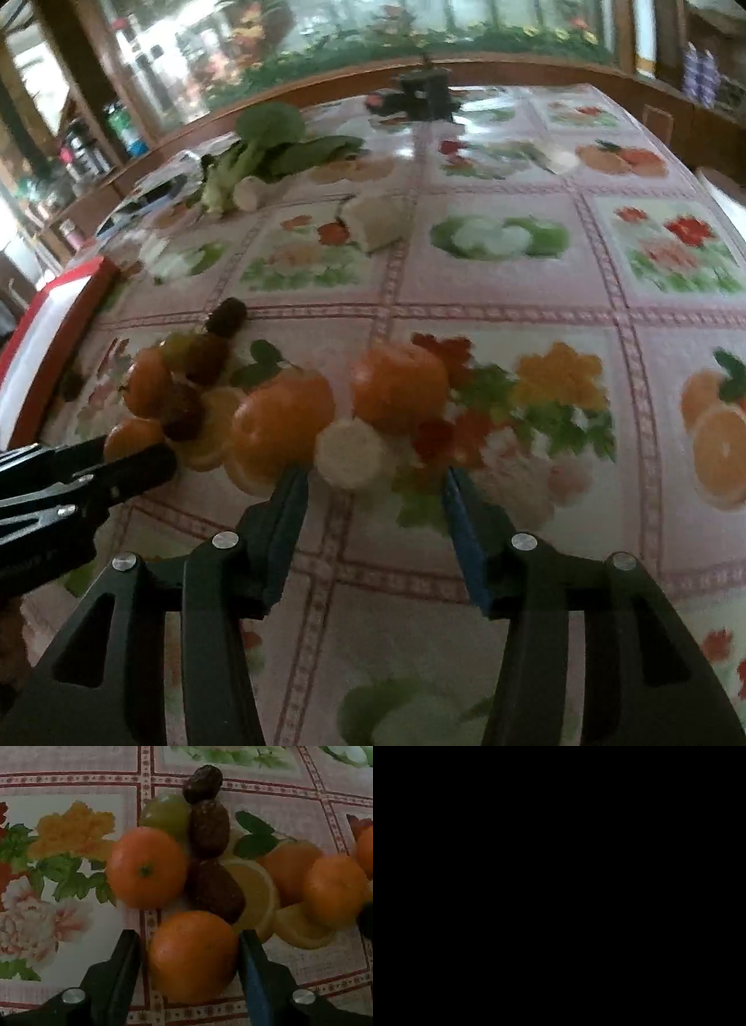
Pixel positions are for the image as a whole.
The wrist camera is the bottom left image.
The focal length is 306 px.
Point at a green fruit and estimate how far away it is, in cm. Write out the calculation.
Location: (164, 814)
Opposite edges: (148, 803), (188, 823)
Size in the image = √((188 − 148)² + (823 − 803)²) = 45 px
Actual size ≈ 2.1 cm
Distance = focal length × actual size ÷ size in the image = 306 × 2.1 ÷ 45 = 14.3 cm
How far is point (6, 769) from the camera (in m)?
0.15
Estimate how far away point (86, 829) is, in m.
0.15
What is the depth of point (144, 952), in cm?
12.5
